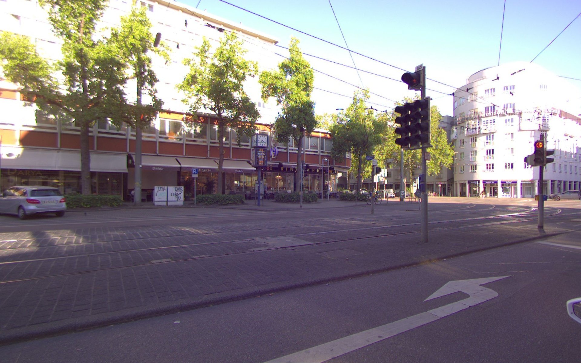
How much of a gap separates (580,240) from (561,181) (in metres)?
72.8

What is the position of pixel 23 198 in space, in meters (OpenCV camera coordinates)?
(-12.86, 0.69, 14.22)

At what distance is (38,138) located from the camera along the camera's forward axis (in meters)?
21.6

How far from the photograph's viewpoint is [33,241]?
23.0ft

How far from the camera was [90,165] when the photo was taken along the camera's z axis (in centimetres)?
2254

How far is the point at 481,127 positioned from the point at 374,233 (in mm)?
63132

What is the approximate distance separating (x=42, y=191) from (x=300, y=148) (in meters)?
24.6

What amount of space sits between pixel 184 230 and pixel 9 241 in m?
3.98

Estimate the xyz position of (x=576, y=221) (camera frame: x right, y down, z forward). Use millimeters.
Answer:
(11787, 1503, 12363)

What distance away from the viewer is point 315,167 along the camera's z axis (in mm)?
37887

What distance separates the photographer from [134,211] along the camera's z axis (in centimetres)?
1758

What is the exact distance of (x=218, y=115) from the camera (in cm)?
2493

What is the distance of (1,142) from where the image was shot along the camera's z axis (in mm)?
20491

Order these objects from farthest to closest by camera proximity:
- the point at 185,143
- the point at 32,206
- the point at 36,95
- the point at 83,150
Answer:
the point at 185,143
the point at 36,95
the point at 83,150
the point at 32,206

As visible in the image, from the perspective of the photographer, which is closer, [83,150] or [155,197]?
[83,150]

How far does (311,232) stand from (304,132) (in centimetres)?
2699

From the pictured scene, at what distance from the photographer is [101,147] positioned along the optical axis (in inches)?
934

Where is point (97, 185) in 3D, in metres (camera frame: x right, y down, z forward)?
(-16.56, 0.14, 25.30)

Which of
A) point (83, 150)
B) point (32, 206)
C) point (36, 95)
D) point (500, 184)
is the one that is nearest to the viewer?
point (32, 206)

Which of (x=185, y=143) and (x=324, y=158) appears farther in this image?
(x=324, y=158)

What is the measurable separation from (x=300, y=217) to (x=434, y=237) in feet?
20.0

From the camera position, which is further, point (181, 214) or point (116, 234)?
point (181, 214)

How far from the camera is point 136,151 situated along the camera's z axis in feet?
70.6
